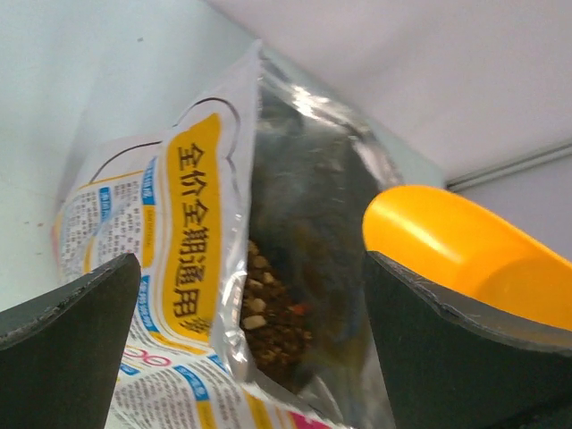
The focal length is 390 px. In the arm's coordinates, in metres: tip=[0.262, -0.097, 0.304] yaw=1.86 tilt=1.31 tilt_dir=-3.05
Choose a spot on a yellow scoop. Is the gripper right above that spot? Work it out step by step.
Yellow scoop: at (430, 230)
Spot straight below the gripper: (182, 287)
Offset right in the picture ≈ 0.094 m
Offset up in the picture ≈ 0.026 m
Picture right, in the arm's axes = (cos(yaw), sin(yaw)) = (cos(1.86), sin(1.86)) = (-0.285, 0.958)
Picture up, in the arm's axes = (-sin(yaw), cos(yaw)) = (-0.958, -0.285)
Move = offset right * picture right + offset up * picture up = 0.094 * (-0.285, 0.958) + 0.026 * (-0.958, -0.285) = (-0.052, 0.083) m
Target = tip + move = (0.262, -0.097) + (-0.052, 0.083) = (0.210, -0.014) m
Distance to move = sqrt((-0.052)^2 + 0.083^2) = 0.098 m
Lined up (within 0.02 m)? 0.098 >= 0.02, so no
